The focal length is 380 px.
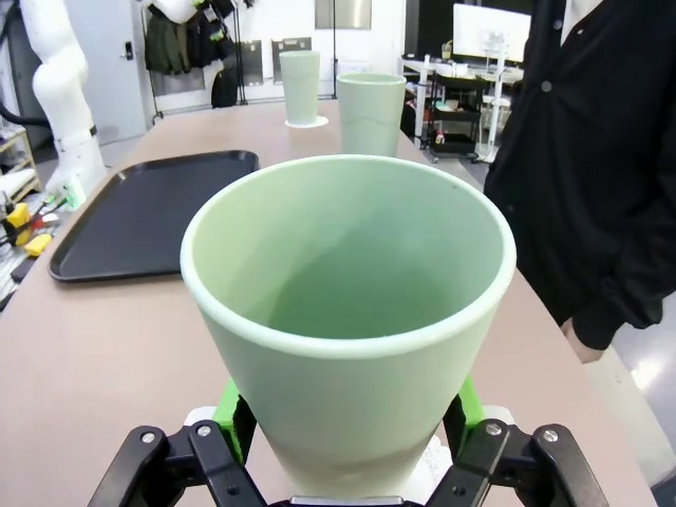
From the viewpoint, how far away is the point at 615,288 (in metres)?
0.423

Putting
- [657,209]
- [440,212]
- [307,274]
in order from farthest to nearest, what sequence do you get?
[657,209] > [307,274] > [440,212]

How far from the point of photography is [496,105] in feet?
8.721

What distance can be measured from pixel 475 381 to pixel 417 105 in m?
2.963

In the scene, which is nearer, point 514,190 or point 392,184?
point 392,184

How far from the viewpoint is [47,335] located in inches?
11.79

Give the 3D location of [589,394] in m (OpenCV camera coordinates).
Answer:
(0.203, 0.105, 0.250)

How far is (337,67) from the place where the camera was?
12.551 ft

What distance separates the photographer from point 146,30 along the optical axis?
3134mm

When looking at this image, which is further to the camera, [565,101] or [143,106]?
[143,106]

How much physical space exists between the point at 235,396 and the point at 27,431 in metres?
0.260

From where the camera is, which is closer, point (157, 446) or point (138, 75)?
point (157, 446)

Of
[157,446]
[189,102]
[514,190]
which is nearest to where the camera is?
[157,446]

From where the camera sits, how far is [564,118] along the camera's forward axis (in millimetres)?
440

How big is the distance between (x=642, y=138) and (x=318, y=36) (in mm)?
4021

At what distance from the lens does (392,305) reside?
134mm

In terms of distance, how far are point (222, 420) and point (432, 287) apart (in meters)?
0.076

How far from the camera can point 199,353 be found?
11.67 inches

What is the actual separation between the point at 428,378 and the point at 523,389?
0.240 meters

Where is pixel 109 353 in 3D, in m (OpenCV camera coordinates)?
(-0.203, 0.078, 0.289)

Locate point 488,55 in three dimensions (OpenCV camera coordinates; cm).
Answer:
(118.5, -166.0, 256.3)

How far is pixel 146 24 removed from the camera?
313.2 cm

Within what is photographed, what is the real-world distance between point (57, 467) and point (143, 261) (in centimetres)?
25.2
